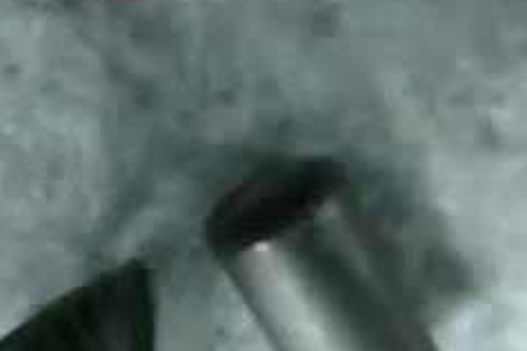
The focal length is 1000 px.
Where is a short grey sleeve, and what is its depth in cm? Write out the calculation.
Pixel: (330, 316)
Opposite edges: (272, 344), (396, 270)
Span in pixels = √((396 - 272)² + (344 - 270)²) = 144 px
Actual span ≈ 1.7 cm
Distance from the camera = focal length · actual span / span in pixels = 1000 · 1.7 / 144 = 11.8 cm
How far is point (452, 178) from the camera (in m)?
0.125
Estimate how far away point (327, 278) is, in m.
0.114
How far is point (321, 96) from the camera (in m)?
0.119
